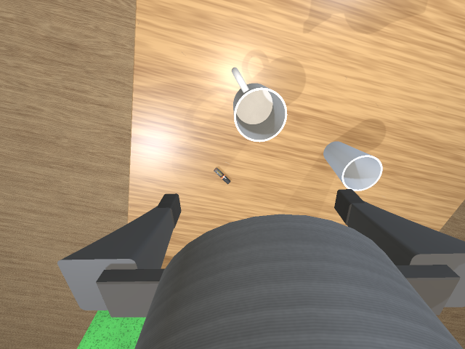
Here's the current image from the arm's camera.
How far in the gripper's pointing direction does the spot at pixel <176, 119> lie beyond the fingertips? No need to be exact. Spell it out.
thirty-two centimetres
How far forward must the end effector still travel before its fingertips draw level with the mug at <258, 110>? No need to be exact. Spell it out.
thirty-two centimetres
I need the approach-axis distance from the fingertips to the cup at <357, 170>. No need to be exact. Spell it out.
twenty-seven centimetres
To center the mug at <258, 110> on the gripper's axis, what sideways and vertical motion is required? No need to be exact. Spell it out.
three centimetres right / zero centimetres up
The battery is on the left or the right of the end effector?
left
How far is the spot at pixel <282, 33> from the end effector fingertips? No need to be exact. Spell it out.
thirty-six centimetres
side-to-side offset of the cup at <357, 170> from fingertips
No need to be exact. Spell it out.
twenty-two centimetres right
